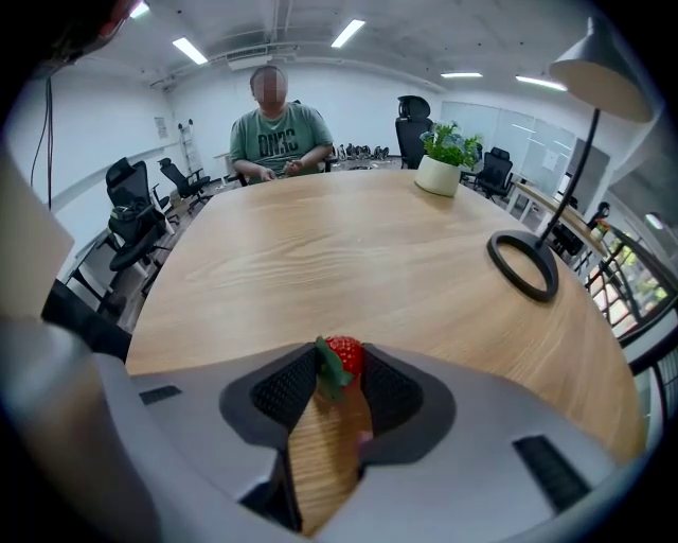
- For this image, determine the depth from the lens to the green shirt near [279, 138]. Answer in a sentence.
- The z-distance from the camera to the green shirt near [279, 138] is 708 millimeters.
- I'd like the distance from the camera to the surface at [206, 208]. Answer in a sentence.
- The range from the camera to the surface at [206, 208] is 324 millimeters.
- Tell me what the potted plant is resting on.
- The potted plant is on the wooden table.
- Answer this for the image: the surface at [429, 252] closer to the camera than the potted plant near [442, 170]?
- Yep
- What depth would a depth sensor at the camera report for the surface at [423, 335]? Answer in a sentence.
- The distance between the lens and the surface at [423, 335] is 121 millimeters.
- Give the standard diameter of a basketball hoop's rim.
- 18 inches (about 46 cm)
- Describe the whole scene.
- A gripper holds a red strawberry with green leaves over a large wooden table in a bright office-like room. A person in a green shirt sits at the far side of the table, and a potted plant and a lamp stand on it. Black office chairs are spread around the room.
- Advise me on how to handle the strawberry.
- Hold it with a light, steady grip so that it doesn't get squashed or slip.
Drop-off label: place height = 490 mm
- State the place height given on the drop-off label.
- 490 mm
